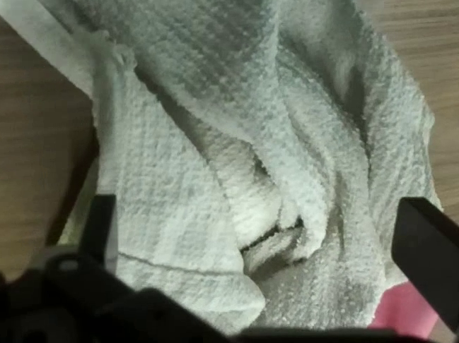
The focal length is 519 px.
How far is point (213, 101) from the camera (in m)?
0.188
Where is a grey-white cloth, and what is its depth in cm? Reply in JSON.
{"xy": [192, 27], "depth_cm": 19.6}
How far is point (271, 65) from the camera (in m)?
0.184
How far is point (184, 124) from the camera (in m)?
0.204
